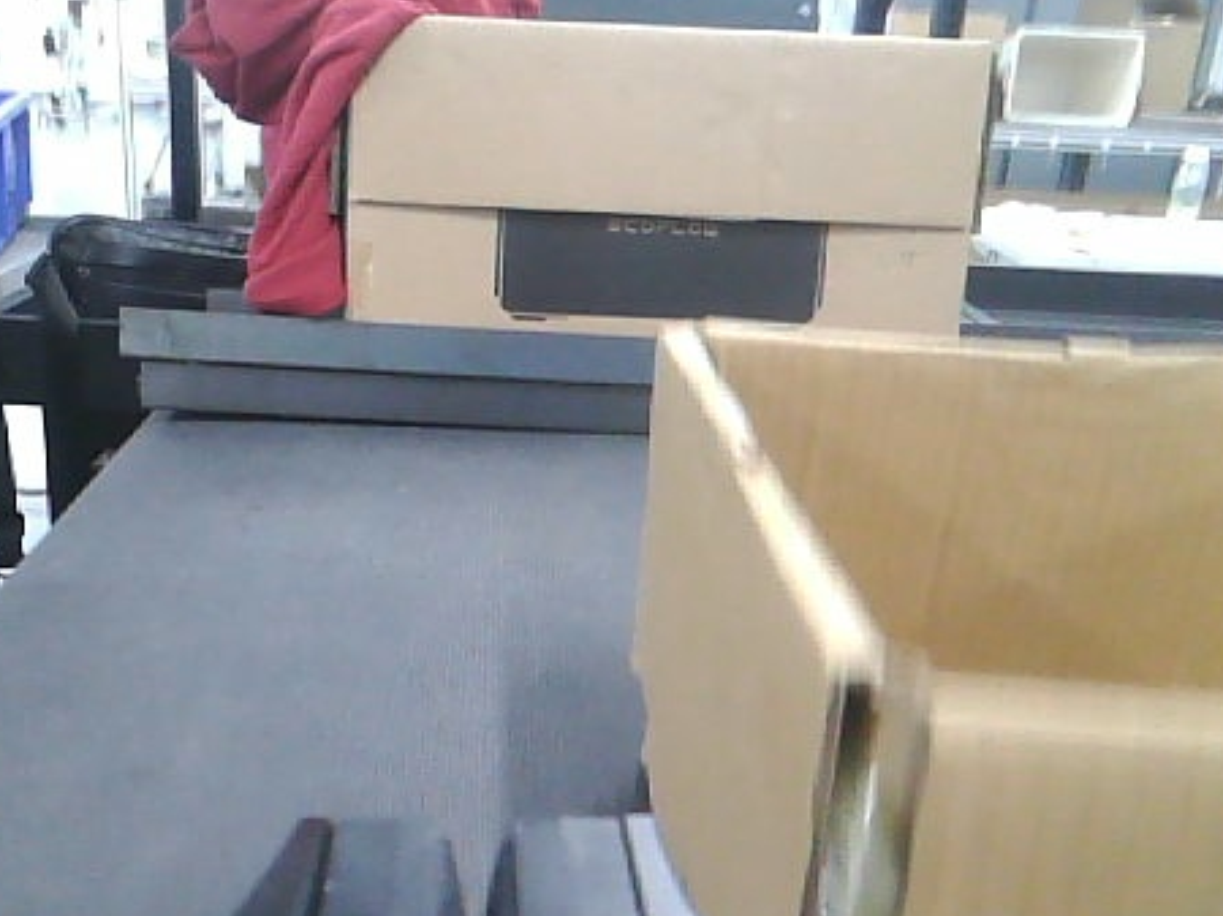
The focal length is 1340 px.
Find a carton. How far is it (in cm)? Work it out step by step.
Location: (585, 178)
Edge pixels: (349, 167), (976, 194)
Apparent size = sqrt((976 - 349)^2 + (194 - 167)^2) = 628 px
Actual size: about 44.8 cm
Depth = focal length * actual size / apparent size = 1340 * 44.8 / 628 = 95.6 cm
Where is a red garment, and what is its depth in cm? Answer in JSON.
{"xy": [297, 9], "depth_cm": 94.1}
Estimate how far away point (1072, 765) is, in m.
0.229
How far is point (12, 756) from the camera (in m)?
0.569
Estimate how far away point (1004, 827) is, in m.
0.232
